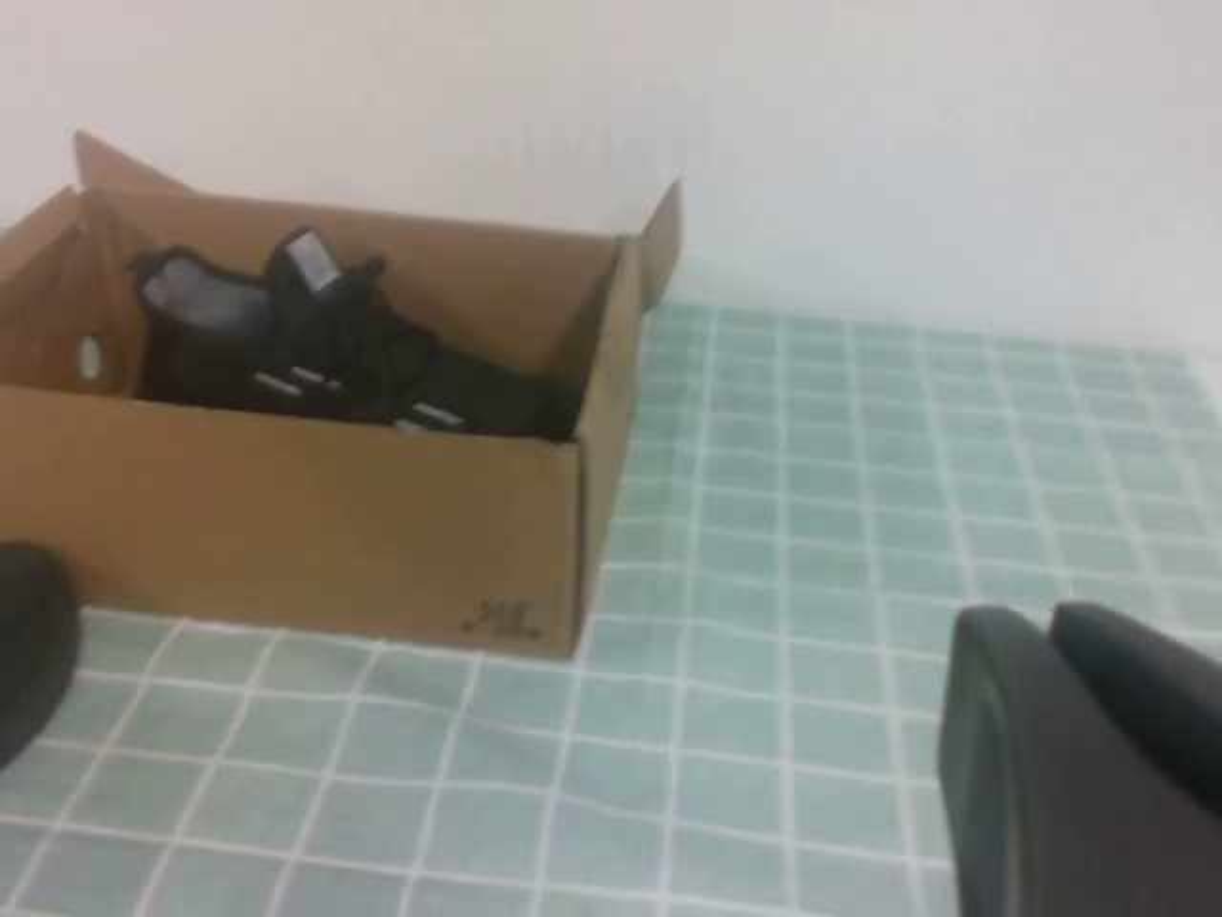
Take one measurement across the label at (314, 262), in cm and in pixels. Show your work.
True size ≈ 3.0 cm
Edge pixels: (298, 237), (328, 283)
Size in the image = √((328 - 298)² + (283 - 237)²) = 55 px
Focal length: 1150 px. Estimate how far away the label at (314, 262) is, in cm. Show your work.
Distance from the camera = focal length · true size / size in the image = 1150 · 3.0 / 55 = 62.7 cm
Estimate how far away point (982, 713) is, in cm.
10.4
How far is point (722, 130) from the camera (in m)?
0.733
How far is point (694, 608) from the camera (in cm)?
56.2
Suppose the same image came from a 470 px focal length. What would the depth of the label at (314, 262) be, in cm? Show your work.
Distance from the camera = focal length · true size / size in the image = 470 · 3.0 / 55 = 25.6 cm
